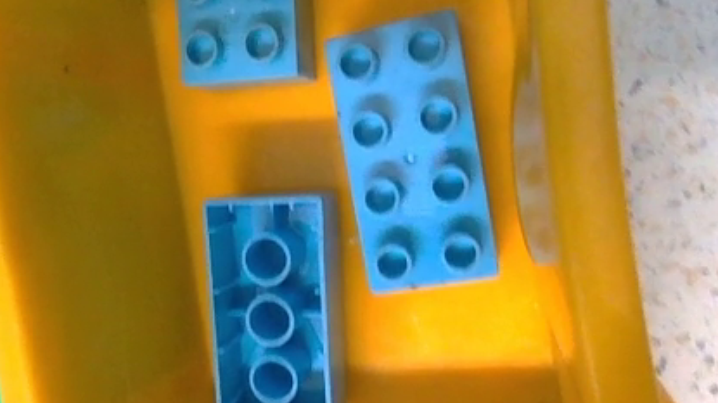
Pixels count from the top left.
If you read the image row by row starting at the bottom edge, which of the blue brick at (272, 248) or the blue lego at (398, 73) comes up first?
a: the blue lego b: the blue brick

b

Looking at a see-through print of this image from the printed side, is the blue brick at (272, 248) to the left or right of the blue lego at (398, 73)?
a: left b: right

a

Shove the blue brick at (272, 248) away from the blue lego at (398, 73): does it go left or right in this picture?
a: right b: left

b

